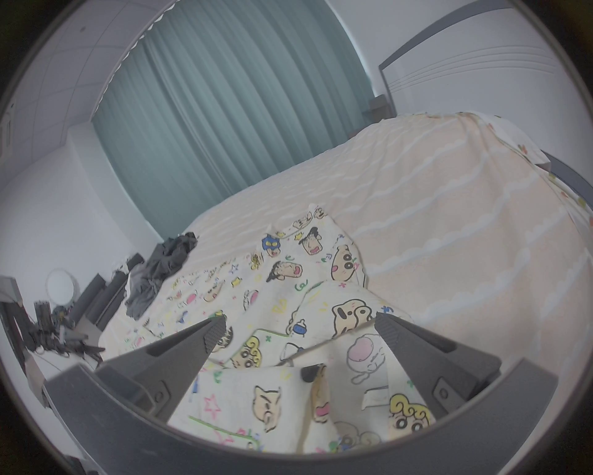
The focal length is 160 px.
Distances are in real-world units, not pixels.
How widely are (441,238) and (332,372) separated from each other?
19.5 cm

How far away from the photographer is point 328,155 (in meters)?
0.86

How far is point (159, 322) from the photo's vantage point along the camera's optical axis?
0.971ft

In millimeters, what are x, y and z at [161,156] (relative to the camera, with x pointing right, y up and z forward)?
(-1608, 970, 1419)

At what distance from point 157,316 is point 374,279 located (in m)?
0.52

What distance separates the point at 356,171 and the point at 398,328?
448 millimetres

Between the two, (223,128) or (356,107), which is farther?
(223,128)

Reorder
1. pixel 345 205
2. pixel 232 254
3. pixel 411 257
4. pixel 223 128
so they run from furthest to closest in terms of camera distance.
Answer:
pixel 223 128
pixel 232 254
pixel 345 205
pixel 411 257

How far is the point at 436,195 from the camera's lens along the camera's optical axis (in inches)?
7.54

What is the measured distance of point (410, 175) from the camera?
24.9 centimetres

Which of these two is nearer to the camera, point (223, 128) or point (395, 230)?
point (395, 230)

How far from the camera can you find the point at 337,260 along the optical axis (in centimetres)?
20.2

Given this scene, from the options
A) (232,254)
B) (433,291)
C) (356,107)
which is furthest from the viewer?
(356,107)

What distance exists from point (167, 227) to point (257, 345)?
2695 millimetres

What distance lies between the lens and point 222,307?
0.26m

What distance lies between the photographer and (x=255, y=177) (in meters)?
1.58

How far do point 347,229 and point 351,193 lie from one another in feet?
0.42

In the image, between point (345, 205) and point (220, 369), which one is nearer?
point (220, 369)

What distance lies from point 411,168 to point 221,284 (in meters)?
0.45

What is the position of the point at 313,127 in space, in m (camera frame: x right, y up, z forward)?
(0.161, 0.992, 1.264)

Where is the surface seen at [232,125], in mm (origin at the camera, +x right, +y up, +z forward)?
(-608, 1070, 1276)

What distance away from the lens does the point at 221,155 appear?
1.45 metres

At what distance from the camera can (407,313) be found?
12.8 centimetres
